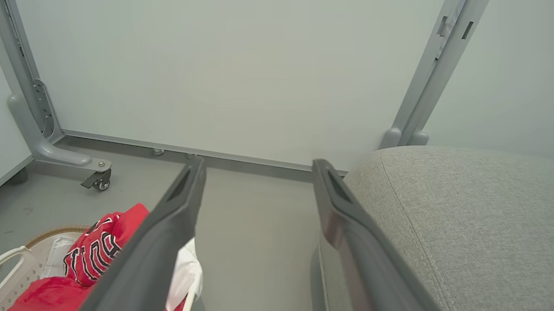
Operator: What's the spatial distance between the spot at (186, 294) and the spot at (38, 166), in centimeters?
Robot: About 69.5cm.
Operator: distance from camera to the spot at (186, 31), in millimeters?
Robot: About 583mm.
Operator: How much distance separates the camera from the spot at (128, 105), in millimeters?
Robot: About 698mm.
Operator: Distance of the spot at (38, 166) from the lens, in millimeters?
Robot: About 723mm.
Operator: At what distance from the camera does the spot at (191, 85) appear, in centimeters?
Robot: About 66.0cm.
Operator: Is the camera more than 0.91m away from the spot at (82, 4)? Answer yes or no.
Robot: No.
